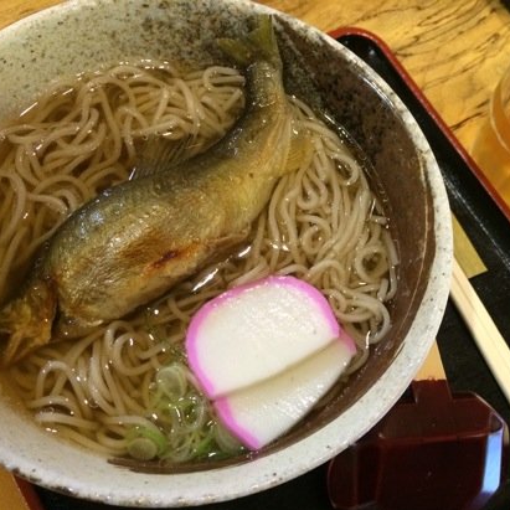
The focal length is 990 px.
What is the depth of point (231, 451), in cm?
37.4
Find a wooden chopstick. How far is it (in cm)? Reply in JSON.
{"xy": [505, 366], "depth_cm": 43.1}
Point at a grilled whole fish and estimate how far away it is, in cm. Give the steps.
Location: (158, 219)
Edges: (4, 360), (287, 102)
Size in the image = sqrt((287 - 4)^2 + (360 - 102)^2) = 383 px
Real size ≈ 15.0 cm
Distance from the camera = focal length * real size / size in the image = 990 * 15.0 / 383 = 38.8 cm
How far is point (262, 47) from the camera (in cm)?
42.0
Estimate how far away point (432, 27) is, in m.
0.542
